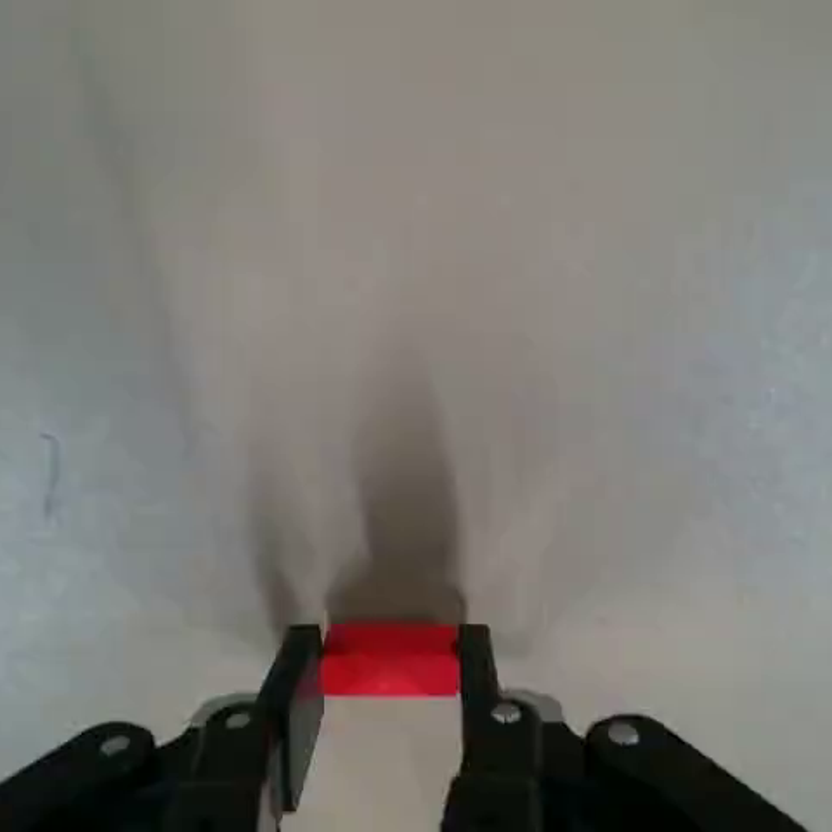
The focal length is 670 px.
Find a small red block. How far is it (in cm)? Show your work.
Pixel: (371, 657)
Endpoints: (390, 623), (390, 695)
Size in pixels = 695 - 623 = 72 px
Real size ~ 1.6 cm
Depth = focal length * real size / size in pixels = 670 * 1.6 / 72 = 14.9 cm
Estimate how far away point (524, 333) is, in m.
0.145
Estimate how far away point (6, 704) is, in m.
0.175
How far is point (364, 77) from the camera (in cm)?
13.3
